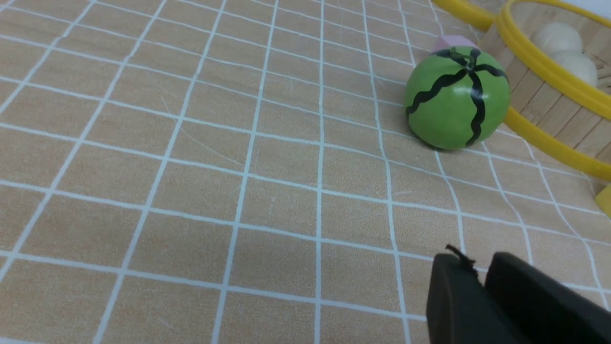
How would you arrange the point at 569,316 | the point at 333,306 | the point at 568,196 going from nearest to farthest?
the point at 569,316
the point at 333,306
the point at 568,196

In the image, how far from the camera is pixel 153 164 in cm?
25.2

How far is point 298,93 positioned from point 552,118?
22.0cm

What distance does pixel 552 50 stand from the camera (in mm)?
426

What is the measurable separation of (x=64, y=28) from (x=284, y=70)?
165 millimetres

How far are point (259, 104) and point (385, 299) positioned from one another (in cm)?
16.6

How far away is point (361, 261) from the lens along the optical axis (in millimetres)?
247

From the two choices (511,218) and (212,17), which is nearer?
(511,218)

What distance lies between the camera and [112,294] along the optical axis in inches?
7.68

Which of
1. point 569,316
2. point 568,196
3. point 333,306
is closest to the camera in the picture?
point 569,316

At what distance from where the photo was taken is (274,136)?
29.9cm

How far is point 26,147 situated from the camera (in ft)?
0.768

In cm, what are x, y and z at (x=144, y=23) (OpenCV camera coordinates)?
(-13.1, -12.4, 34.8)

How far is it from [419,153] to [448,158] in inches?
0.98

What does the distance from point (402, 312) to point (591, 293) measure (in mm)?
143

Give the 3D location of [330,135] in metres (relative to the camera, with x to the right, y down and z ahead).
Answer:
(0.016, -0.030, 0.317)

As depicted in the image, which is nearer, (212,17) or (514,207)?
(514,207)

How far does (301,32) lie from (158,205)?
249mm

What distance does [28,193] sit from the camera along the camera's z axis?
216mm

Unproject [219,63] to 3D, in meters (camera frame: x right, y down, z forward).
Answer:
(-0.070, -0.090, 0.341)

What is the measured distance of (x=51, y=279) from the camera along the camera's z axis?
19.2 cm

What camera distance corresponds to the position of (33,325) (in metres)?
0.177

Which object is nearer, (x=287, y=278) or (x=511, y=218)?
(x=287, y=278)
